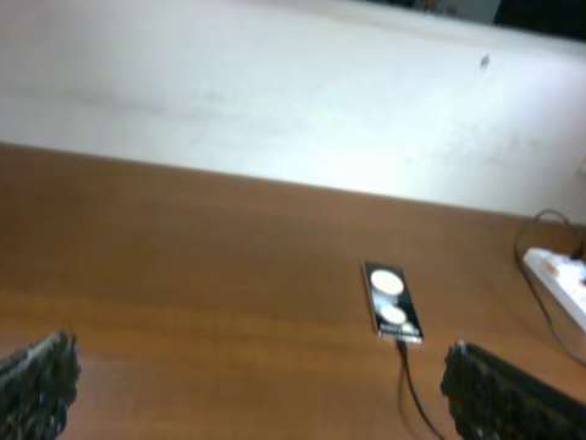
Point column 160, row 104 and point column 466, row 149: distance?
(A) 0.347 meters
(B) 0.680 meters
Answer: (B) 0.680 meters
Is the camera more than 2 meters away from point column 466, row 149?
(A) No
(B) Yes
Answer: (A) No
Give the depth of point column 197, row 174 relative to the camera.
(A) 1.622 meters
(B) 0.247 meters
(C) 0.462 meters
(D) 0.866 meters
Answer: (D) 0.866 meters
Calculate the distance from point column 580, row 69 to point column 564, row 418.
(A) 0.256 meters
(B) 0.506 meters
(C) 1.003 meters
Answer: (C) 1.003 meters
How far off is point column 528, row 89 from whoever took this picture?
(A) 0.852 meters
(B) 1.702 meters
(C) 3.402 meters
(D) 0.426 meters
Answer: (A) 0.852 meters
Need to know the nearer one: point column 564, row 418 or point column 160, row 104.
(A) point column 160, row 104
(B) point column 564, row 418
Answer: (B) point column 564, row 418
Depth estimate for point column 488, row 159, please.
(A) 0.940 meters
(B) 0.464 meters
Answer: (A) 0.940 meters
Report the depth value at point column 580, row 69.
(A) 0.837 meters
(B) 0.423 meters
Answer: (A) 0.837 meters
